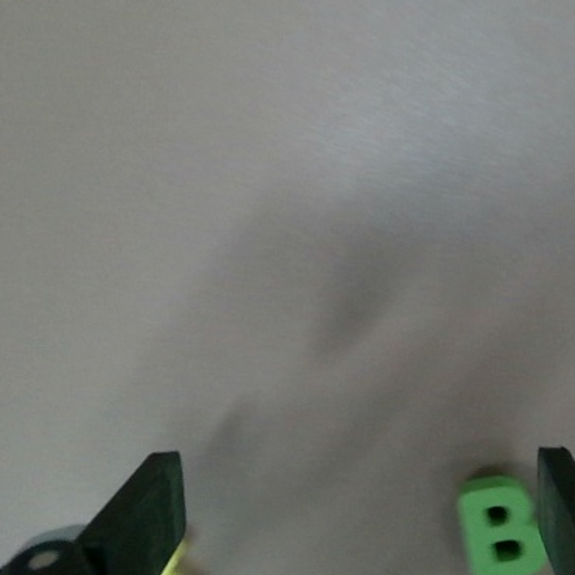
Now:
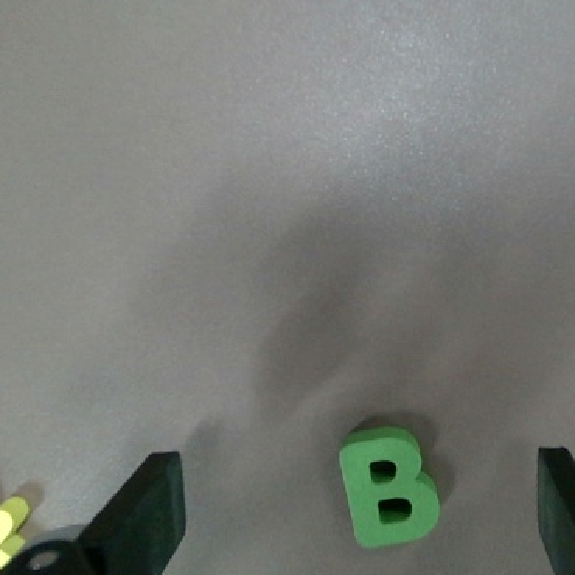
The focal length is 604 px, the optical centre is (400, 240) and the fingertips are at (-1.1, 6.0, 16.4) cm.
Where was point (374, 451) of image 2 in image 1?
[489, 499]
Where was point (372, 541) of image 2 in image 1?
out of view
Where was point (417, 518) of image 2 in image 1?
[527, 557]
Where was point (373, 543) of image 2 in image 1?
out of view
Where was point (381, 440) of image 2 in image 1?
[495, 489]
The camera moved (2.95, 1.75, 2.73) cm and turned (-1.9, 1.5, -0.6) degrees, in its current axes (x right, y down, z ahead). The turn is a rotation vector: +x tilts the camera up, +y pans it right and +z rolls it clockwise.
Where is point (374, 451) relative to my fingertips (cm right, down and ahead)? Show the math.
Match in image 1: (489, 499)
Lens distortion: small
Corrected for the turn = (489, 499) rotated by (1.9, -1.5, 0.6) degrees = (469, 476)
Disparity in x = 469 − 374 = 95 px
Pixels from centre = 469 − 400 = 69 px
Depth = (focal length × move right − pixels from centre × move ahead) / disparity = (604 × 2.95 − 69 × 2.73) / 95 = (1781.8 − 188.37) / 95 = 1593.43 / 95 = 16.8 cm
Right of the camera = (x − centre x) × depth / focal length = (374 − 400) × 16.8 / 604 = -0.7 cm
Down from the camera = (y − centre y) × depth / focal length = (451 − 240) × 16.8 / 604 = 5.9 cm
From the fingertips = (right, down, depth) − fingertips = (-0.7, 5.9, 16.8) − (-1.1, 6.0, 16.4) = (0.4, -0.1, 0.4) cm
Between the fingers? yes
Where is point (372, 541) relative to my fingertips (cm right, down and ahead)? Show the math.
Match in image 1: out of view, so can't triangulate
Depth by eye ≈ 16.6 cm
Right of the camera = (x − centre x) × depth / focal length = (372 − 400) × 16.6 / 604 = -0.8 cm
Down from the camera = (y − centre y) × depth / focal length = (541 − 240) × 16.6 / 604 = 8.3 cm
From the fingertips = (right, down, depth) − fingertips = (-0.8, 8.3, 16.6) − (-1.1, 6.0, 16.4) = (0.3, 2.3, 0.2) cm
Between the fingers? no
